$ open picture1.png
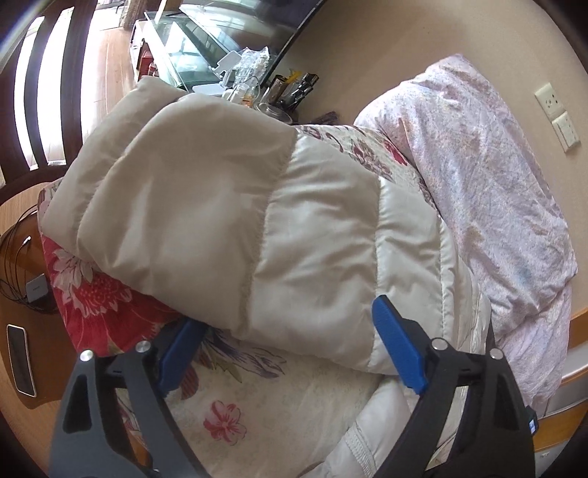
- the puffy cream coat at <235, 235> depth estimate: 0.12 m
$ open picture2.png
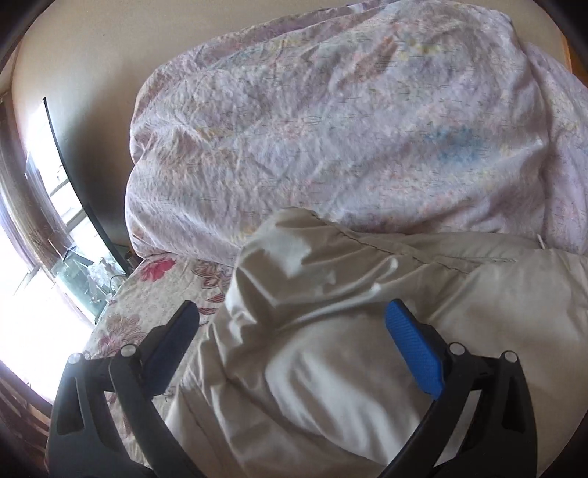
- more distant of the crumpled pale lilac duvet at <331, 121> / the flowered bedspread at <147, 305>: the flowered bedspread
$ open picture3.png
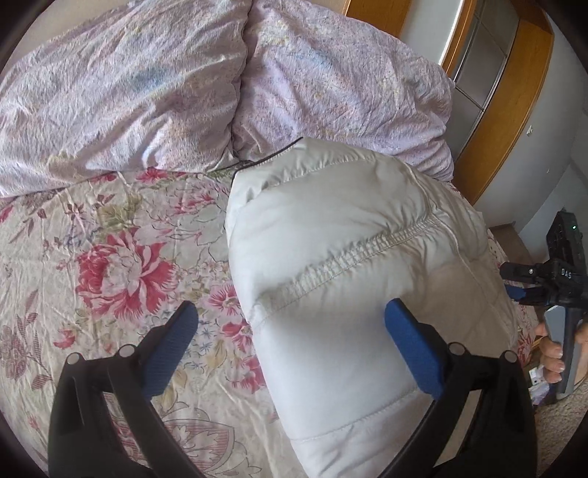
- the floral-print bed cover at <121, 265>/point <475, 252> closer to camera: point <475, 252>
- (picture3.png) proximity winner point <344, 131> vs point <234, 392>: point <234, 392>
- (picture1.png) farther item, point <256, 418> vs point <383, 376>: point <383, 376>
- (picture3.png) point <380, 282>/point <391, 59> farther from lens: point <391, 59>
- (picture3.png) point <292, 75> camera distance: 0.29 m
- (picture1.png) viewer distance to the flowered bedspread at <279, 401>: 0.11 m
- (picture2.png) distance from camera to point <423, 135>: 0.16 m
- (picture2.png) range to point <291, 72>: 0.18 m
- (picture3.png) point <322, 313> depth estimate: 0.11 m
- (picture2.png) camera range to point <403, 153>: 0.17 m
